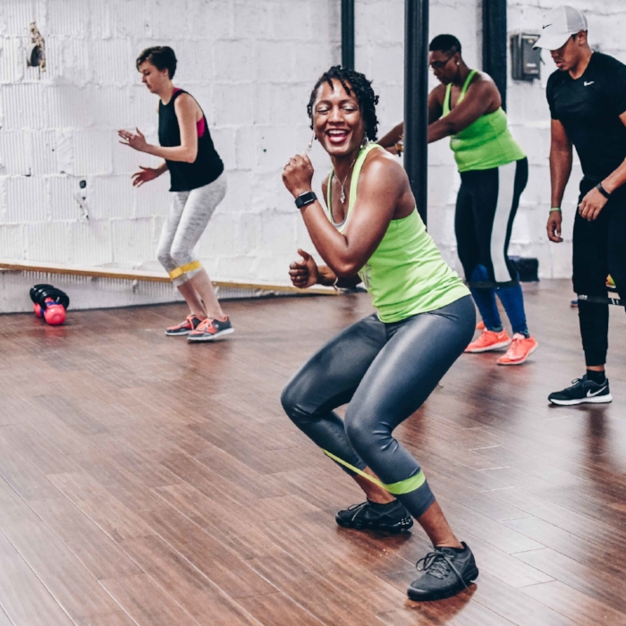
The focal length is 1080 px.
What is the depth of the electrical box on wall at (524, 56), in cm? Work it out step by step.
Edges: (525, 32), (527, 81)
True size: about 35.4 cm
Size in pixels = sqrt((527 - 525)^2 + (81 - 32)^2) = 49 px
Depth = focal length * true size / size in pixels = 1080 * 35.4 / 49 = 780.2 cm
